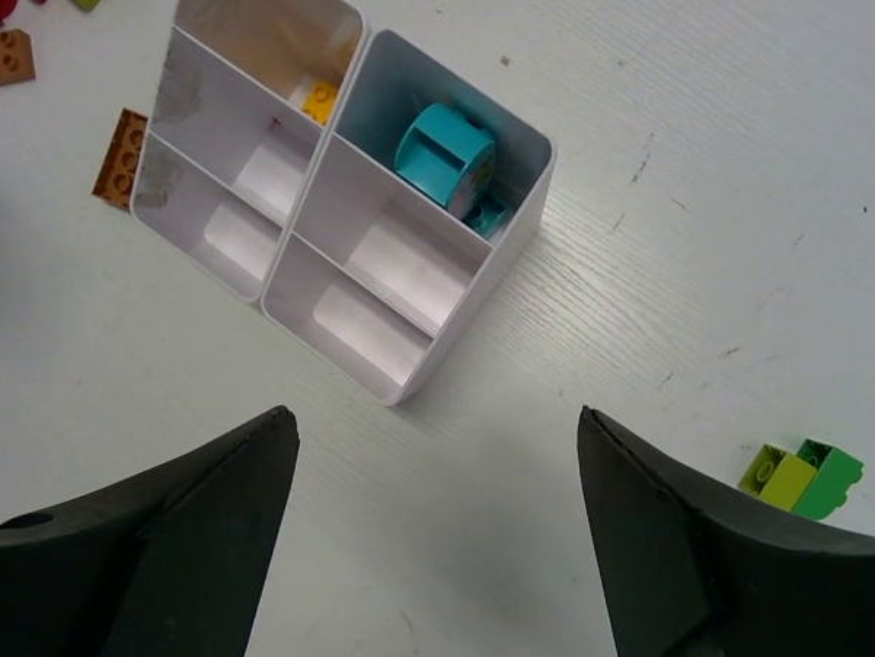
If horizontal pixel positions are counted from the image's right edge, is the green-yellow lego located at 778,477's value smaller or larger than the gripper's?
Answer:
Smaller
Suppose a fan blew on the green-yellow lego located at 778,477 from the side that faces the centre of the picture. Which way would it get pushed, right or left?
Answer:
Right
